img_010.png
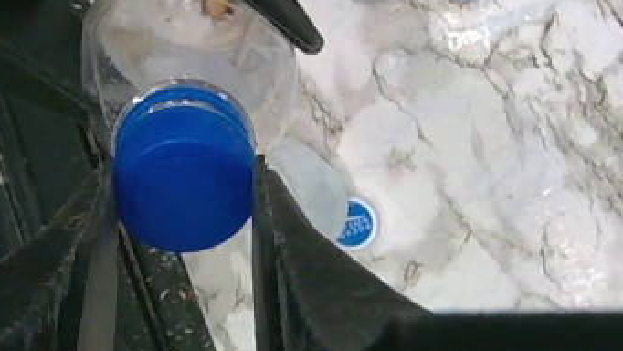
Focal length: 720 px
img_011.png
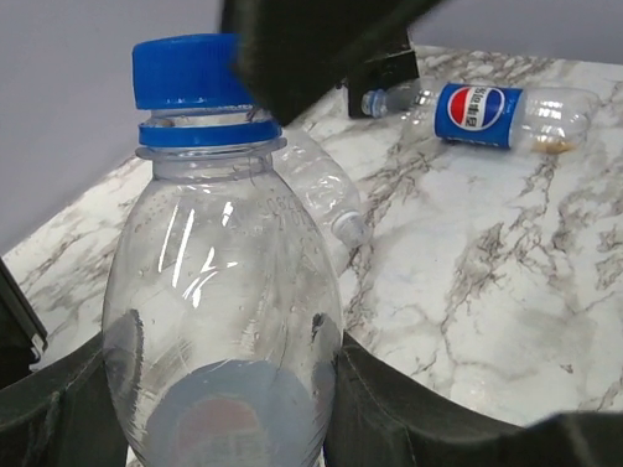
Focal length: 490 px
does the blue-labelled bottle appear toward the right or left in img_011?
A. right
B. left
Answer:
A
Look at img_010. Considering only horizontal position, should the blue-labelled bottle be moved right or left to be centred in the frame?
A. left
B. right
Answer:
B
